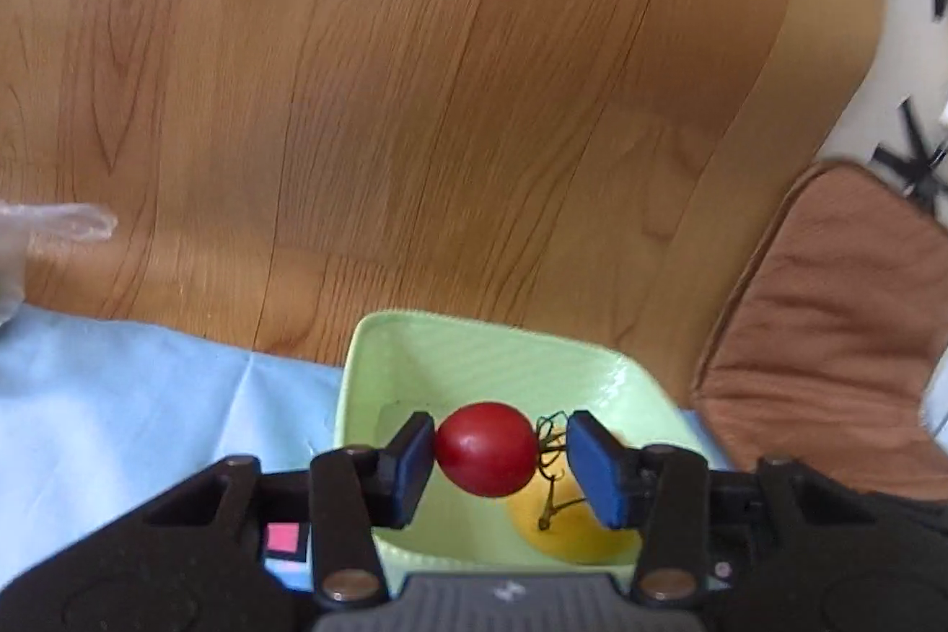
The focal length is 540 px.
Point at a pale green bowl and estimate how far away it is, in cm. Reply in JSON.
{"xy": [424, 359], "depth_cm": 30.6}
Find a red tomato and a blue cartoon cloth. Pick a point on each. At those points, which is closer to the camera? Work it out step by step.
Red tomato: at (487, 449), depth ~ 13.9 cm
Blue cartoon cloth: at (99, 402), depth ~ 21.1 cm
Comparison: 13.9 < 21.1
Closer to the camera: red tomato
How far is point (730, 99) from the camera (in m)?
0.311
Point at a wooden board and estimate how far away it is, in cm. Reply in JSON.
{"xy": [424, 56], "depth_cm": 27.5}
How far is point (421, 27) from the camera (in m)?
0.266
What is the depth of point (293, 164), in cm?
30.0
